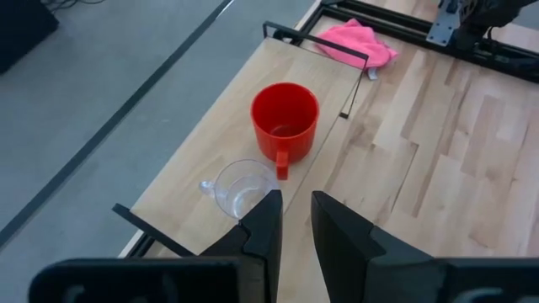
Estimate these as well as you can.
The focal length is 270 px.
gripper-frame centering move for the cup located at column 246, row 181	Left by 4.7 centimetres, then down by 11.4 centimetres.
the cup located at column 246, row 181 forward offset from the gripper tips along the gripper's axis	25.6 centimetres.
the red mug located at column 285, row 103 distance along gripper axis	29.1 centimetres.
